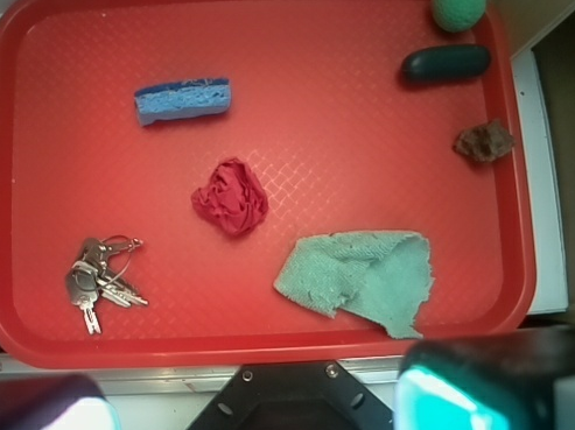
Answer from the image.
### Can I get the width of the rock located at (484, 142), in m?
It's about 0.041 meters across.

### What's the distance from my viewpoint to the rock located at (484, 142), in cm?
It's 28.5 centimeters away.

